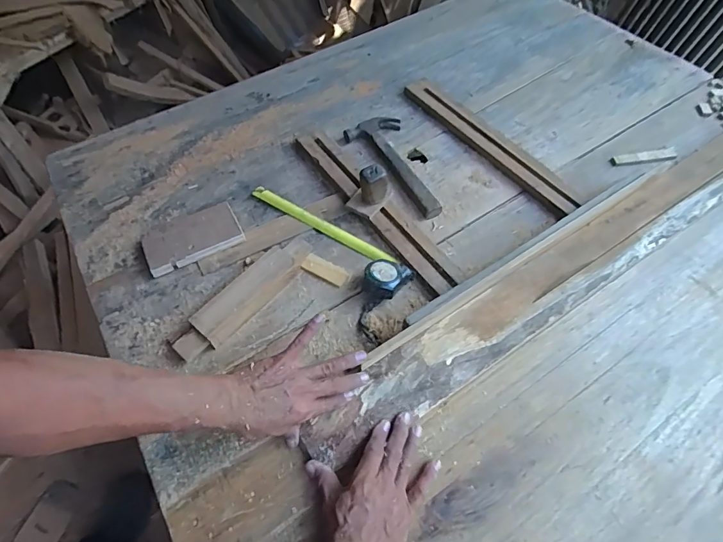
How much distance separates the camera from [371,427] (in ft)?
1.744

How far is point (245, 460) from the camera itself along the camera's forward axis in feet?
1.759

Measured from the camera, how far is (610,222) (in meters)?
0.691

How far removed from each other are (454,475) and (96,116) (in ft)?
7.200

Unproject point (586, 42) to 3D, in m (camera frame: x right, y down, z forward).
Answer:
(0.543, -0.552, 1.044)

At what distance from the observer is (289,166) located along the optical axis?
0.830 m

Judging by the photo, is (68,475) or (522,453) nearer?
(522,453)

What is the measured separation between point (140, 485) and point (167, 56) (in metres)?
1.754

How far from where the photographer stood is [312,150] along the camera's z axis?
2.780 ft

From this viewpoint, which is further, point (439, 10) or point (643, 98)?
point (439, 10)

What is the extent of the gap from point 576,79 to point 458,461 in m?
0.873

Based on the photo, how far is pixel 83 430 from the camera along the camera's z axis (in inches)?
13.76

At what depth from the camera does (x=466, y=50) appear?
104.6 centimetres

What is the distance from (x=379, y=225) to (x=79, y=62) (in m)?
1.888

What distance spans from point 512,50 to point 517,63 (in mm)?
59

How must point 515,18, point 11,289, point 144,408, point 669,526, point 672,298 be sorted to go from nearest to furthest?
1. point 144,408
2. point 669,526
3. point 672,298
4. point 515,18
5. point 11,289

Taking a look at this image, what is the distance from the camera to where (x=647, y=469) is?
1.708ft

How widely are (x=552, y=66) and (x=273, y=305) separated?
843mm

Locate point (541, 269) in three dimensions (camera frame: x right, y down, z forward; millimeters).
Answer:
(269, -2, 647)

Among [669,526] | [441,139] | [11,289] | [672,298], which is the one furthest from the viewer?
[11,289]

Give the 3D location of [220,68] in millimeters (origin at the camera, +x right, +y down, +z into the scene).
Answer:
(-644, -929, 1978)

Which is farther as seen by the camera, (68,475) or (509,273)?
(68,475)

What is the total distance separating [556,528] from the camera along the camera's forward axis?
486mm
